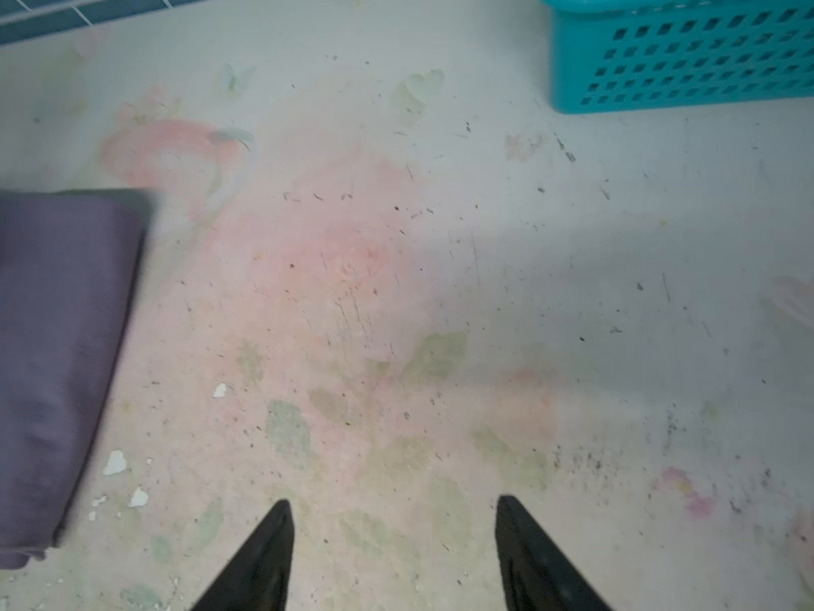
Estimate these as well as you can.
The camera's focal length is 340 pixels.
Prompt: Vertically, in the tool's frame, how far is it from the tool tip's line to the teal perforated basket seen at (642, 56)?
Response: 12.4 centimetres up

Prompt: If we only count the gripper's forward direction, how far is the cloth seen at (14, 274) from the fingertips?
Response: 24.3 centimetres

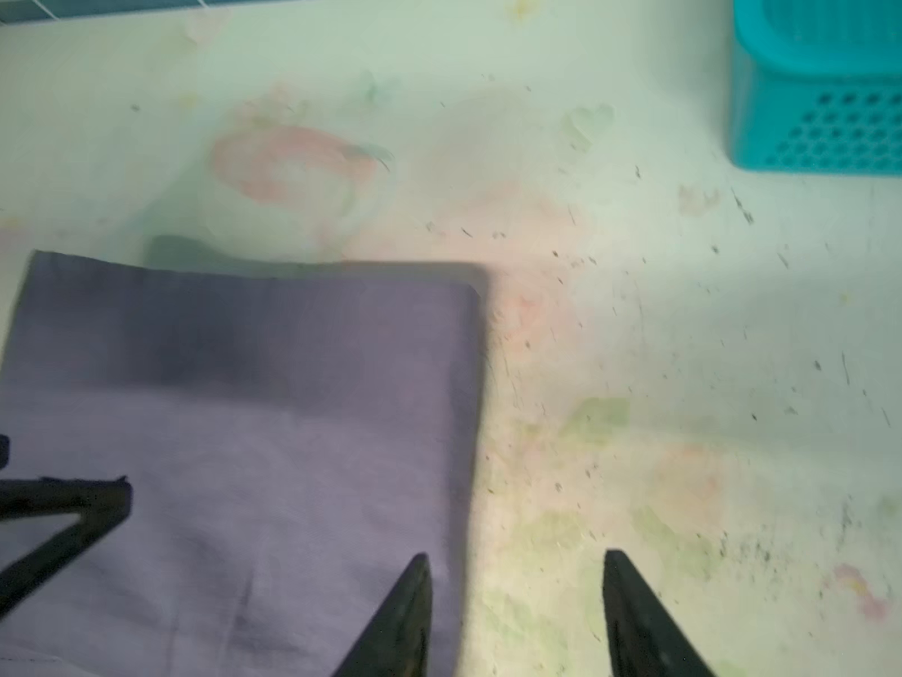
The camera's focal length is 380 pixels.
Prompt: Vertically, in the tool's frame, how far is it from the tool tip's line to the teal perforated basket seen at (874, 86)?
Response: 11.2 centimetres up

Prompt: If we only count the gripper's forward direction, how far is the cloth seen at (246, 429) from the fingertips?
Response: 13.4 centimetres

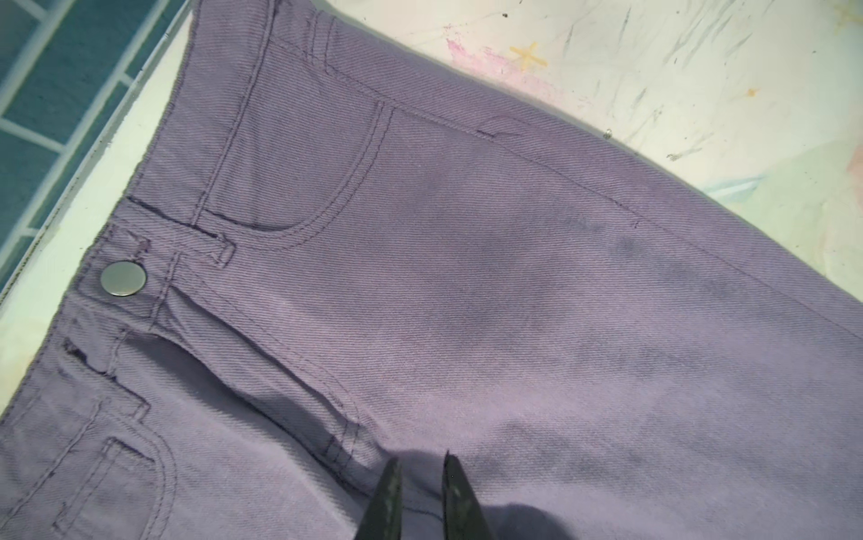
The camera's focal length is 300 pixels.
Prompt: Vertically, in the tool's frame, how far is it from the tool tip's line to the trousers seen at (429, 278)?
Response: 1.1 centimetres up

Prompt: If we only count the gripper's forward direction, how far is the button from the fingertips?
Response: 9.5 centimetres

